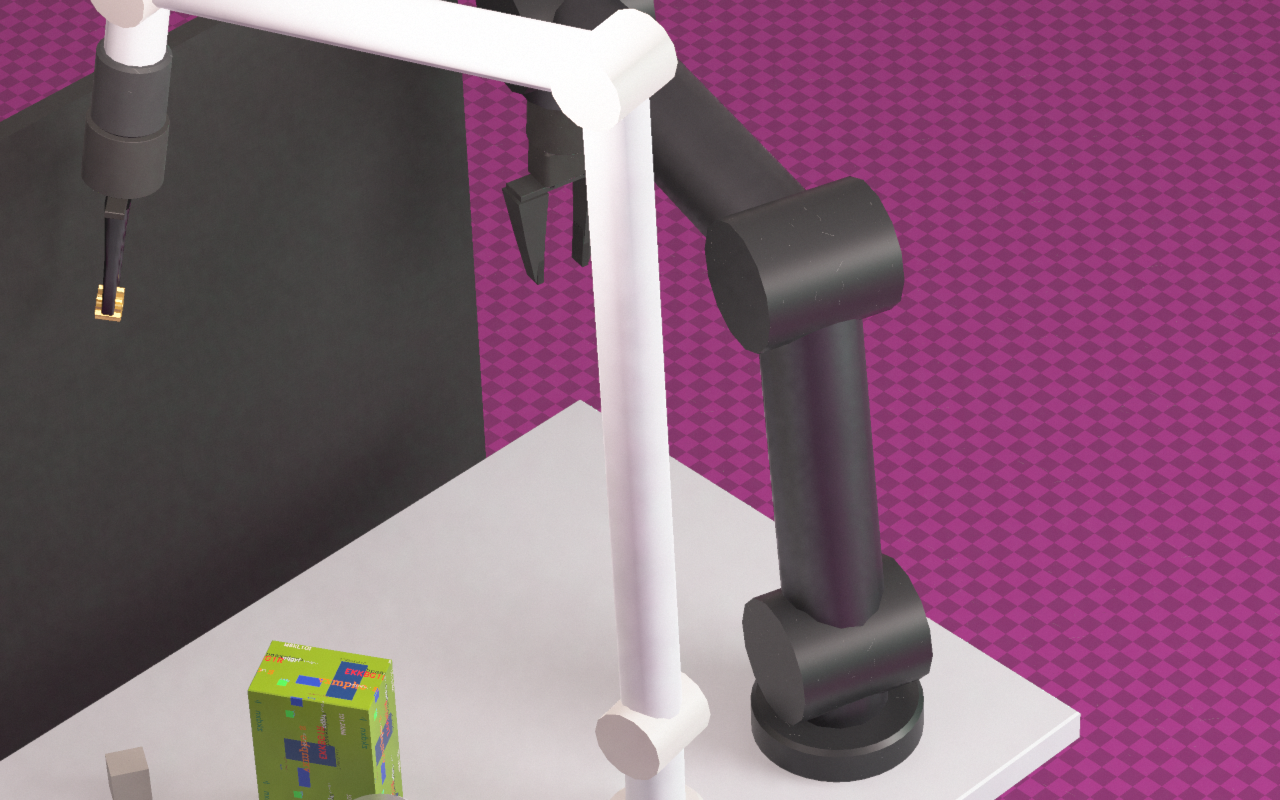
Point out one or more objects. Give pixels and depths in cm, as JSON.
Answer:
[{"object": "block", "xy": [128, 775], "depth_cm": 377.5}]

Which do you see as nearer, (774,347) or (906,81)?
(774,347)

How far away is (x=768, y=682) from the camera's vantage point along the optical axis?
3.790 metres

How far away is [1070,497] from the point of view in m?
5.332

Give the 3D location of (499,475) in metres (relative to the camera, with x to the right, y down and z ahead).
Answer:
(-0.121, 0.065, 4.104)

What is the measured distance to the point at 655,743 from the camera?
11.890 feet

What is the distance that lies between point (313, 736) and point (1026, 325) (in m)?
2.064

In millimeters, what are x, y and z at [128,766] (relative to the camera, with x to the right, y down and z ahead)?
(-405, 290, 3780)

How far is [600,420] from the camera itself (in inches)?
163.73

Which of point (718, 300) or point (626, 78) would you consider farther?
point (718, 300)

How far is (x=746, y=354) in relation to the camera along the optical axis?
555.0cm

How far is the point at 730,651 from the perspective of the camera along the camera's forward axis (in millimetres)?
3919

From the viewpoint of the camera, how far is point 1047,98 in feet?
19.471

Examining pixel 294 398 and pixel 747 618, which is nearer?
pixel 747 618

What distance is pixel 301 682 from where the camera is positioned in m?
3.661

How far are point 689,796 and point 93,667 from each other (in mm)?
632

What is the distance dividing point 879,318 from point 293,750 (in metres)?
2.023

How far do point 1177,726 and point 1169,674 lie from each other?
0.269 feet
